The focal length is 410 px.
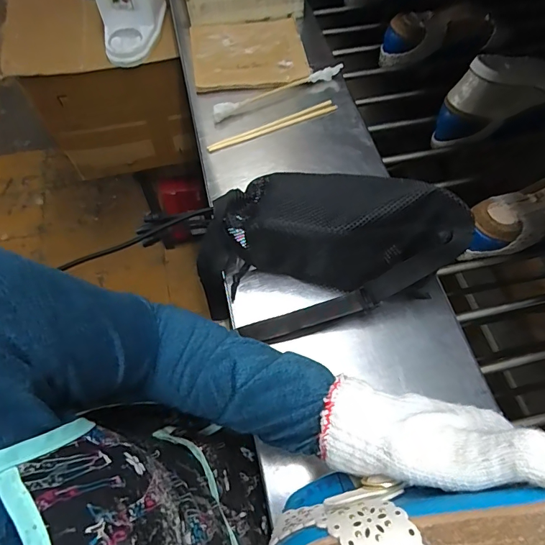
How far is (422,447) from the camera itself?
0.725ft

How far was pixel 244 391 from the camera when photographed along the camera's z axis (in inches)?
11.16

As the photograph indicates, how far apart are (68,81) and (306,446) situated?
824 millimetres

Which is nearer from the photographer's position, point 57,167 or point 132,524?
point 132,524

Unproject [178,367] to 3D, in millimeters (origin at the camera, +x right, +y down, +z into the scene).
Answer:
(-71, 73, 313)

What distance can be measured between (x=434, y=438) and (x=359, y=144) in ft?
1.448

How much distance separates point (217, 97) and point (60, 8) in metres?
0.613

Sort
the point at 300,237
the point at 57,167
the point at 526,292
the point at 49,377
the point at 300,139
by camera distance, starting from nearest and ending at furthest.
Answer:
the point at 49,377 → the point at 300,237 → the point at 300,139 → the point at 526,292 → the point at 57,167

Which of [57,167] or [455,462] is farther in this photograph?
[57,167]

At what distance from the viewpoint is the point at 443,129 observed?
2.029ft

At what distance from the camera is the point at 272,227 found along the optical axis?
397mm

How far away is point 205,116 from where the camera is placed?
1.930 feet

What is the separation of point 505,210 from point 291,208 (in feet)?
0.916

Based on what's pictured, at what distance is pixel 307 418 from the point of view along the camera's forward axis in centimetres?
25.9

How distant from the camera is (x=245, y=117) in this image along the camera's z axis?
61.0 cm

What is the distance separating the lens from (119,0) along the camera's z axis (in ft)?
2.445

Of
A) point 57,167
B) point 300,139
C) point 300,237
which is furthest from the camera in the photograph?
point 57,167

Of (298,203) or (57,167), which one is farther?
(57,167)

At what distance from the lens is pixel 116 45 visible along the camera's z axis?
2.597 feet

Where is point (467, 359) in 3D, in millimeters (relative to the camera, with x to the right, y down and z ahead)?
(200, 89, 421)

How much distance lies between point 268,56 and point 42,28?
2.372 ft

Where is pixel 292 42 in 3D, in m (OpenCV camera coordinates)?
(0.032, -0.370, 0.659)

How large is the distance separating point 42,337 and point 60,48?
1.079 meters
